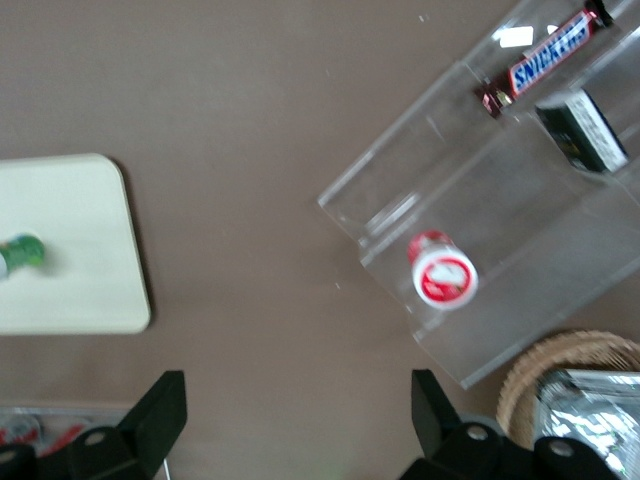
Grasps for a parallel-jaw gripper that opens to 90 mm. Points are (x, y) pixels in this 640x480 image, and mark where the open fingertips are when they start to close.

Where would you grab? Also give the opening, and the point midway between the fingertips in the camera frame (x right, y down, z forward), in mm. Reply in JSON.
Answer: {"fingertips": [[404, 286], [476, 252]], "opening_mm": 75, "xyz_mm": [111, 28, 371]}

